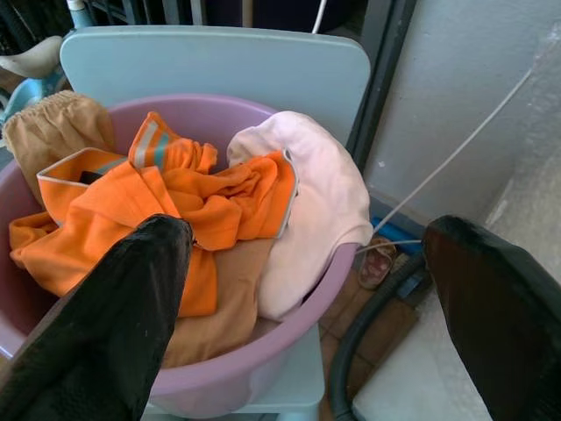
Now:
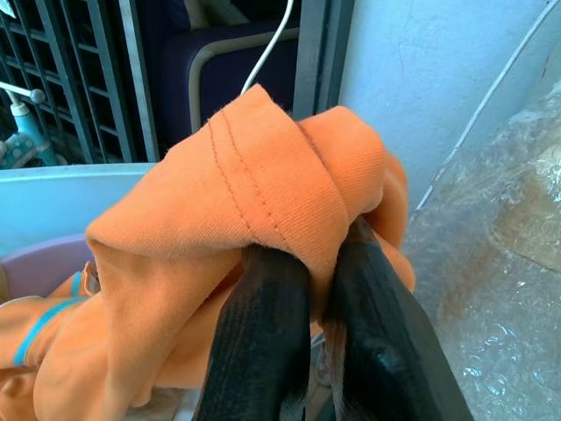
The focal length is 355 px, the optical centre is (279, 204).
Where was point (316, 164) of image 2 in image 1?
moved
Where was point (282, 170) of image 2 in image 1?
moved
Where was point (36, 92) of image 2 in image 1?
out of view
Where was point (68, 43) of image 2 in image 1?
out of view
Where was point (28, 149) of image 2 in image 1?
hidden
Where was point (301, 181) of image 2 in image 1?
moved
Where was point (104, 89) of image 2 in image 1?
out of view
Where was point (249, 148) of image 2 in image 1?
moved
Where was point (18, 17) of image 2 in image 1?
out of view
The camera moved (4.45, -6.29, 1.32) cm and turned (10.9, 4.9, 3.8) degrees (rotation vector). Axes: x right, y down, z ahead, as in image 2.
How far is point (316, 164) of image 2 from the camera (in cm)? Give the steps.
Match in image 1: it moved, so can't triangulate
Depth ≈ 7.2 cm
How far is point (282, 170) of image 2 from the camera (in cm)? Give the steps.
Match in image 1: it moved, so can't triangulate
Depth ≈ 7.2 cm
